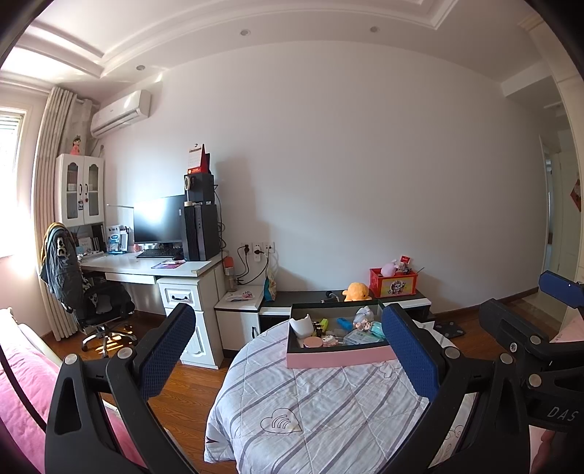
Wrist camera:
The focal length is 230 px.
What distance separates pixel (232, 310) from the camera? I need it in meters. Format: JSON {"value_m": 1.37}
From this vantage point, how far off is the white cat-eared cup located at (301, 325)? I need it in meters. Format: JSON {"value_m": 0.52}
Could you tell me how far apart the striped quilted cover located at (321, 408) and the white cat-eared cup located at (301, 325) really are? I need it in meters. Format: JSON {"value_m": 0.23}
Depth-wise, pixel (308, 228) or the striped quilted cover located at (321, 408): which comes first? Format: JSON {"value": "striped quilted cover located at (321, 408)"}
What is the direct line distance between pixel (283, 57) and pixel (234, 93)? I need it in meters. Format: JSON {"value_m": 0.56}
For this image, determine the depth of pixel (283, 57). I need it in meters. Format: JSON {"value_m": 1.48}
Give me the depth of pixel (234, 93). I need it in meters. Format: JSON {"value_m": 1.56}
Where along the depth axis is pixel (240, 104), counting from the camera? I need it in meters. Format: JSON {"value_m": 1.57}
